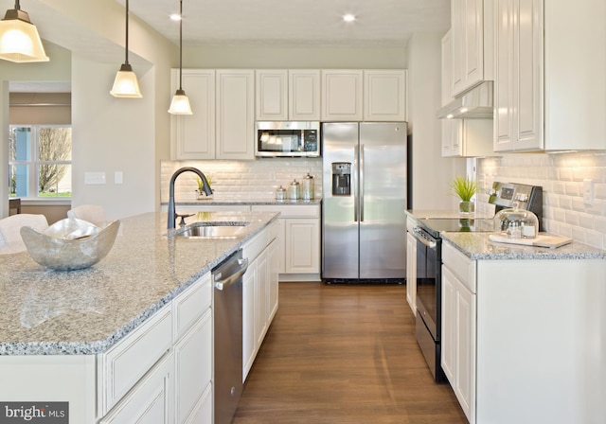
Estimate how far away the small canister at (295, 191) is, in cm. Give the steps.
Endpoints: (294, 179), (294, 200)
Physical span ≈ 25.1 cm
Apparent span = 200 - 179 = 21 px
Focal length ≈ 490 px
Distance = focal length * physical span / apparent span = 490 * 25.1 / 21 = 585.7 cm
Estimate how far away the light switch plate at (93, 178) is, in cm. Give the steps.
Endpoints: (84, 178), (105, 178)
Physical span ≈ 23.0 cm
Apparent span = 105 - 84 = 21 px
Distance = focal length * physical span / apparent span = 490 * 23.0 / 21 = 536.7 cm
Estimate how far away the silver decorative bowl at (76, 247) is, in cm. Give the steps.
Endpoints: (20, 234), (118, 234)
Physical span ≈ 33.2 cm
Apparent span = 118 - 20 = 98 px
Distance = focal length * physical span / apparent span = 490 * 33.2 / 98 = 166.0 cm
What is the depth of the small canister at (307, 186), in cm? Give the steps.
Endpoints: (308, 172), (308, 200)
Physical span ≈ 32.6 cm
Apparent span = 200 - 172 = 28 px
Distance = focal length * physical span / apparent span = 490 * 32.6 / 28 = 570.5 cm
